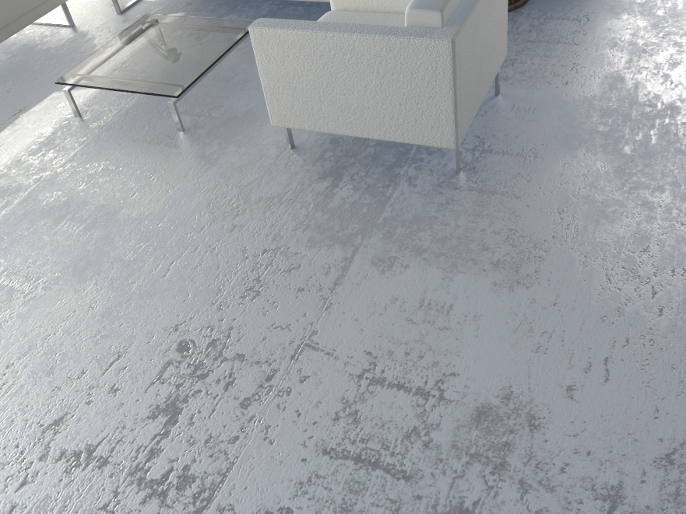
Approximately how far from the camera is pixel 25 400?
7.13ft

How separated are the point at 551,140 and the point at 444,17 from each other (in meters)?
0.76

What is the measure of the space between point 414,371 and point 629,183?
1150mm

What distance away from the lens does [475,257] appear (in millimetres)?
2352

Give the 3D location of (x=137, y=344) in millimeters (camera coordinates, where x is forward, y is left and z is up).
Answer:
(2280, 674, -286)

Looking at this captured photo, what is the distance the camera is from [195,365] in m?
2.18

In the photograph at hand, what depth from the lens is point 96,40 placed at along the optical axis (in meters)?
4.16

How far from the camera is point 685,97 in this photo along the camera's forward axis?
2.88m

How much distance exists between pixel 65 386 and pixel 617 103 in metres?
2.42

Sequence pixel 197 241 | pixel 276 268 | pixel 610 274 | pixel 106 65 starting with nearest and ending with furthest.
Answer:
1. pixel 610 274
2. pixel 276 268
3. pixel 197 241
4. pixel 106 65

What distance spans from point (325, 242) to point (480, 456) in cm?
101

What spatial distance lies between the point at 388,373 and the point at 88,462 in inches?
35.1

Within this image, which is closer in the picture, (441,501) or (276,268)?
(441,501)

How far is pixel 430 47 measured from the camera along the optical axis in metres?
2.31

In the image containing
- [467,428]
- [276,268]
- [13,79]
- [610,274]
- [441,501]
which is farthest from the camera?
[13,79]

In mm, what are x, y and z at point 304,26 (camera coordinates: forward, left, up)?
(2500, 138, 839)

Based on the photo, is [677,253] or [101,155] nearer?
[677,253]

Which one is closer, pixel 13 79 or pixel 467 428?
pixel 467 428

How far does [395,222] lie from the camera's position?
255 centimetres

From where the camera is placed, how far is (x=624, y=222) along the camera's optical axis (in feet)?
7.80

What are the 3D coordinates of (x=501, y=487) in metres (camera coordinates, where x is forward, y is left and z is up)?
(1.74, -0.40, -0.58)

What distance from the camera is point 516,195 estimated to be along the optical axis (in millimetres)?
2561

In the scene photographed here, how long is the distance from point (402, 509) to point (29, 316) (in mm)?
1501
